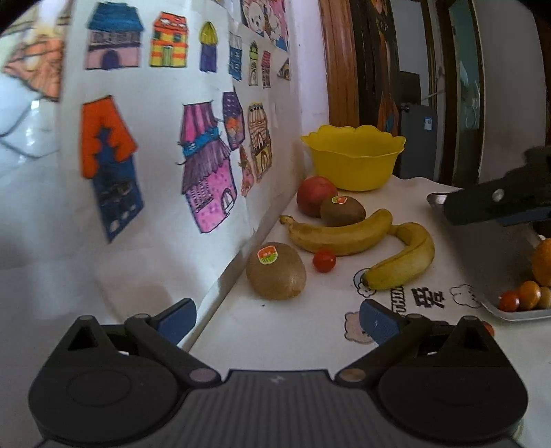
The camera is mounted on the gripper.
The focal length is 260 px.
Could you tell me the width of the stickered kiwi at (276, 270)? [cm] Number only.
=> 5
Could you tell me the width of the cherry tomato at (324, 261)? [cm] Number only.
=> 3
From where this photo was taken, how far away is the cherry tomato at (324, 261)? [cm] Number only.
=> 27
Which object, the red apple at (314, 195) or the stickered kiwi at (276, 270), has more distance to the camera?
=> red apple
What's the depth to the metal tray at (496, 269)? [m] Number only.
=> 0.24
